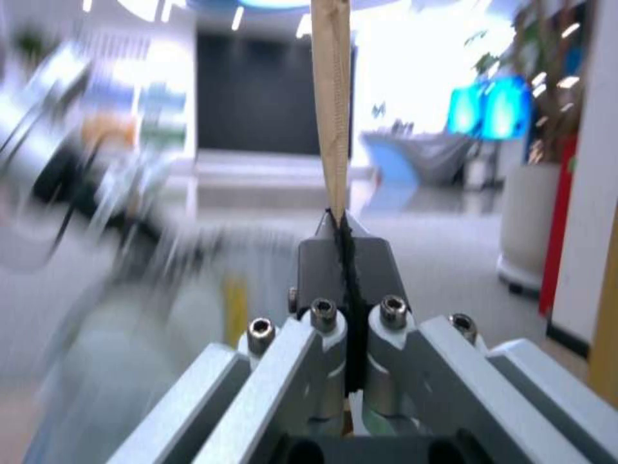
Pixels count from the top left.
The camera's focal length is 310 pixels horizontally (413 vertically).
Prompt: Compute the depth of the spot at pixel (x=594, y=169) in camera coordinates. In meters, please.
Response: 0.962

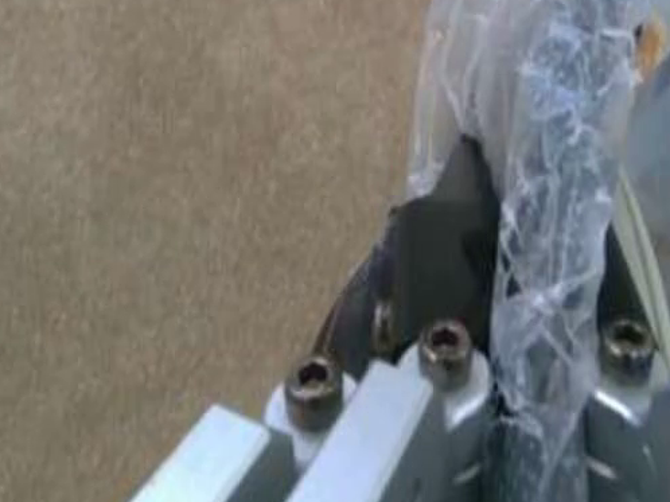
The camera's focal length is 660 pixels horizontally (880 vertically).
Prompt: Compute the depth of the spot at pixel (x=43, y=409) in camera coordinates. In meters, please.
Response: 0.437

